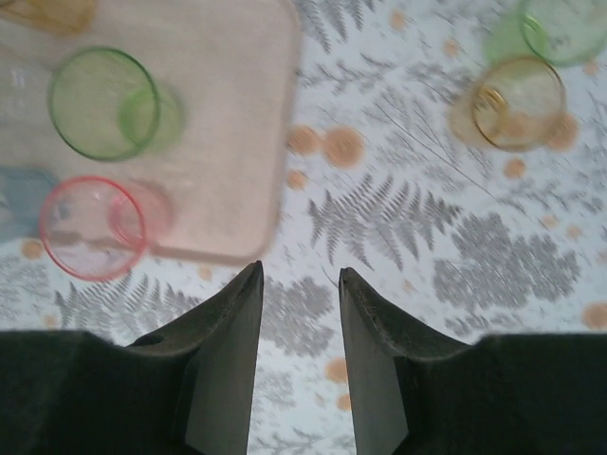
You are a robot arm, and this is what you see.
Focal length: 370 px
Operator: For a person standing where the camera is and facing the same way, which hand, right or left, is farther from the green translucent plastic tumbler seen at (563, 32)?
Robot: Left
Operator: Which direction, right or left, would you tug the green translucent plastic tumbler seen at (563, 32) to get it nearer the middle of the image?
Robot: Left
